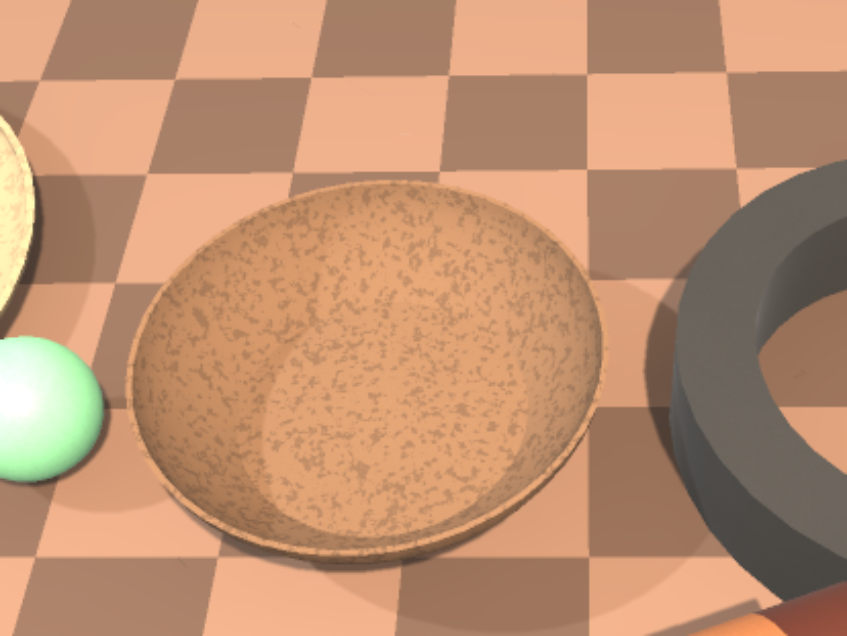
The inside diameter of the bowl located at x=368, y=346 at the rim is 8.8 cm.
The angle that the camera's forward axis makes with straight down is 41°.
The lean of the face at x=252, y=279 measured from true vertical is 37°.
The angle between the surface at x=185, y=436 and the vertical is 41°.
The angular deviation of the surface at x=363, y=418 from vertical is 90°.
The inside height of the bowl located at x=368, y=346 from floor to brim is 2.1 cm.
